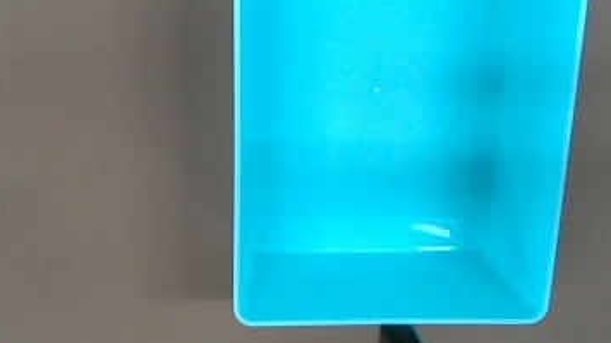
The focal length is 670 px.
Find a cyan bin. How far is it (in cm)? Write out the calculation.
Pixel: (412, 285)
Edge pixels: (234, 106), (574, 106)
Size in pixels = 574 - 234 = 340 px
Real size ≈ 23.6 cm
Distance = focal length × real size / size in pixels = 670 × 23.6 / 340 = 46.5 cm
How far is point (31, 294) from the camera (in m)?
0.550
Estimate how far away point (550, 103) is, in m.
0.451
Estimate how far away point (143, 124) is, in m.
0.517
